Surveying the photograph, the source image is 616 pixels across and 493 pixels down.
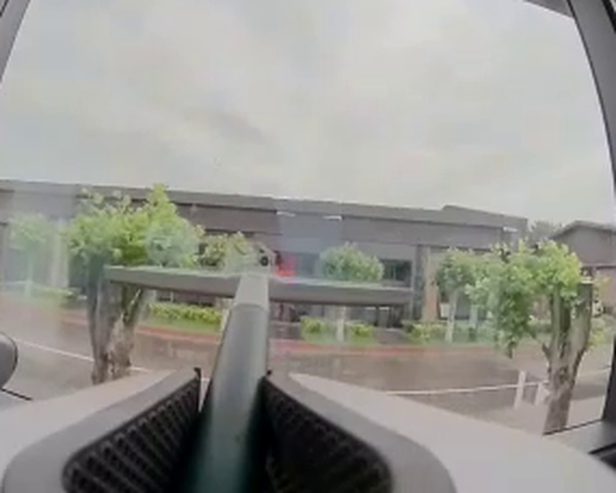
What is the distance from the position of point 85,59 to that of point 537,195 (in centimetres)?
54.8

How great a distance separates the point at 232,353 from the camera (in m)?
0.116

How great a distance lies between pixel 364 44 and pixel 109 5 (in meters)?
0.322

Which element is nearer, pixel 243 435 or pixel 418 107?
pixel 243 435

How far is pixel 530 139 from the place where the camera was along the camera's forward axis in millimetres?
336

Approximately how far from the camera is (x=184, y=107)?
30.9cm

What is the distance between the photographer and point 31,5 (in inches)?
10.73

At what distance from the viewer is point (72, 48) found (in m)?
0.288

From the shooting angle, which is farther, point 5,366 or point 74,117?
point 74,117

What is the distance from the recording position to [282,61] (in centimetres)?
31.9

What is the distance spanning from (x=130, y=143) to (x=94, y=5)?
213 mm

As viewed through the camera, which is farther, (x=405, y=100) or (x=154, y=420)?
(x=405, y=100)

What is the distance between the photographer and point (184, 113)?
30.9 centimetres

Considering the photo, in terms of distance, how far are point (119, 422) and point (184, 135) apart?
12.00 inches

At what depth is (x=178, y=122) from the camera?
0.308m

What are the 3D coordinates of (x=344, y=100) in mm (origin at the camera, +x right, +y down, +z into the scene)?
(42, -151, 325)

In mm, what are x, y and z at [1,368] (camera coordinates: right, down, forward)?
(-112, 51, 87)
